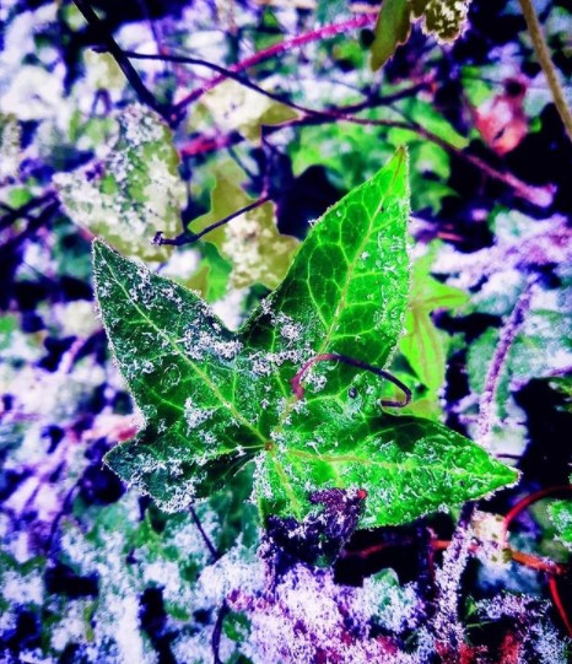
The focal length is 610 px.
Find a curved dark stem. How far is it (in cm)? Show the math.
Position in the image: (357, 365)
Edges: (302, 367), (410, 390)
Size in pixels = √((410 - 302)² + (390 - 367)²) = 110 px
True size ≈ 1.5 cm
Distance = focal length · true size / size in pixels = 610 · 1.5 / 110 = 8.3 cm
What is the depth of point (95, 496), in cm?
10.6
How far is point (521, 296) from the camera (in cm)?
10.7
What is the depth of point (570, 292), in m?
0.105
